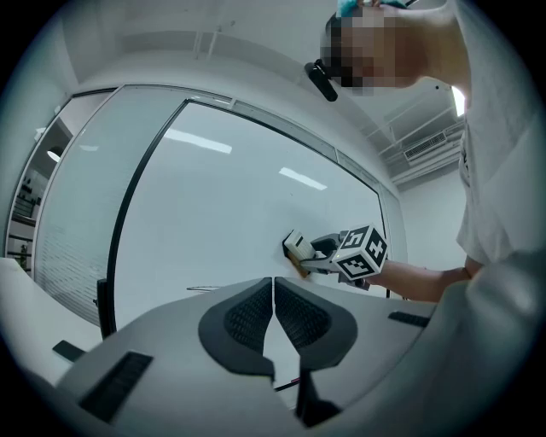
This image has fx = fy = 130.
what depth is the surface at <197, 229> at
Answer in cm. Just the number. 25.2
Camera distance of the surface at <328, 144> in cm? Just the number. 120.8
Farther one, the surface at <367, 208> or the surface at <188, 242>? surface at <367, 208>
